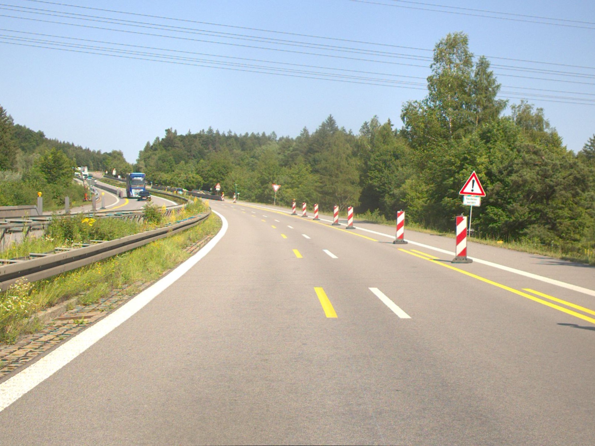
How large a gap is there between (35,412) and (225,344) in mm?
4493

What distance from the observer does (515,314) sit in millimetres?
16869

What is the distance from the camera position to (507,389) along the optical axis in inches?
398

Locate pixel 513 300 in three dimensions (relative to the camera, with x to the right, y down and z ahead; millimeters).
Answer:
(3241, 1163, 19192)

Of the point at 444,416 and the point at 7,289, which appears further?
the point at 7,289

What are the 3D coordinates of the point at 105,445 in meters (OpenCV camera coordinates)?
(-1.17, 1.35, 7.75)

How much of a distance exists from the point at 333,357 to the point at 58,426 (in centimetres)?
423

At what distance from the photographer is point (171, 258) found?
96.8 feet

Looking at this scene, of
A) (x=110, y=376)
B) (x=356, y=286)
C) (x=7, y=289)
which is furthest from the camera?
(x=356, y=286)

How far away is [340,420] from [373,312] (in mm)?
8417

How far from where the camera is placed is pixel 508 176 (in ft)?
205

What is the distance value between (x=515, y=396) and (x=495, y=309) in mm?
7680

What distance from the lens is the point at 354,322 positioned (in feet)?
51.0

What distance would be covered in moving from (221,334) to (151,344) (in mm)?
1199

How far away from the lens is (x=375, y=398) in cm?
962

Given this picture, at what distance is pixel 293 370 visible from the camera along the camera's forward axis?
11.2 m

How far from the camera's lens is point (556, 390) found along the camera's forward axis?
10163mm

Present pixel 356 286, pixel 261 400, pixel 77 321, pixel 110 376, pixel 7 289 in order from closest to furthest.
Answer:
1. pixel 261 400
2. pixel 110 376
3. pixel 7 289
4. pixel 77 321
5. pixel 356 286

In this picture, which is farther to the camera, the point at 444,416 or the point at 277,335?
the point at 277,335

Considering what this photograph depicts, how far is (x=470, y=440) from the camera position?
8.04m

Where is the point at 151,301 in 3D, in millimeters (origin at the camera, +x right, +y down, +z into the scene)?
(-2125, 1137, 18502)

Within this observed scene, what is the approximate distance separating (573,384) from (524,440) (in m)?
2.67

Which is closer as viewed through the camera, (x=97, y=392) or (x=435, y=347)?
(x=97, y=392)
